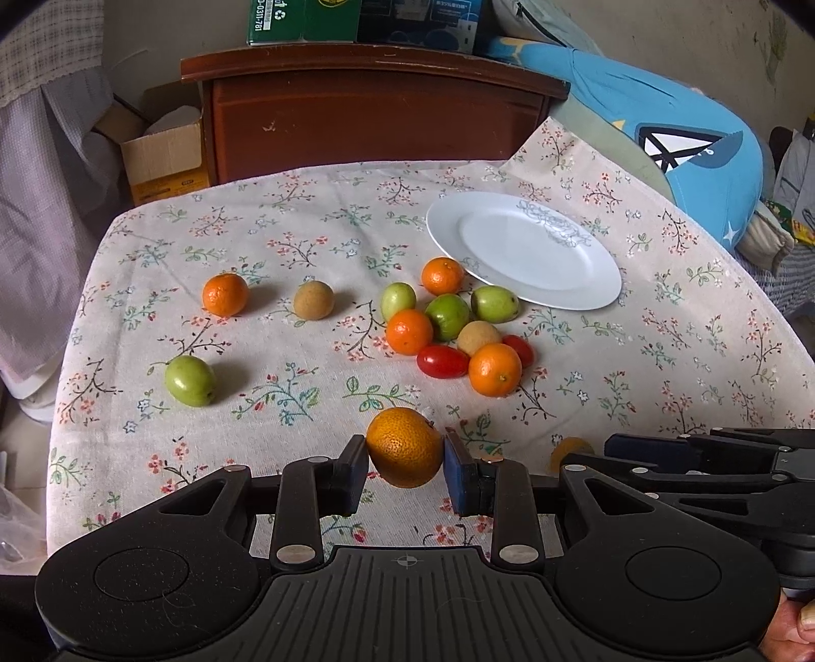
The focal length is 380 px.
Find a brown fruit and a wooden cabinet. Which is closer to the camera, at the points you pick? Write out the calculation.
Brown fruit: at (314, 301), depth: about 24.7 cm
Wooden cabinet: at (372, 107), depth: about 37.9 cm
Comparison: 24.7 < 37.9
Closer: brown fruit
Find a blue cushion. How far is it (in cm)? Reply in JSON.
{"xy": [678, 143], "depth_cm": 29.9}
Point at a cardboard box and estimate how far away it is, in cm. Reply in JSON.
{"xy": [163, 158], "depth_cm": 40.8}
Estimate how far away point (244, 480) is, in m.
0.09
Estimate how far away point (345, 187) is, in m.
0.39
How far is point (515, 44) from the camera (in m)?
0.47
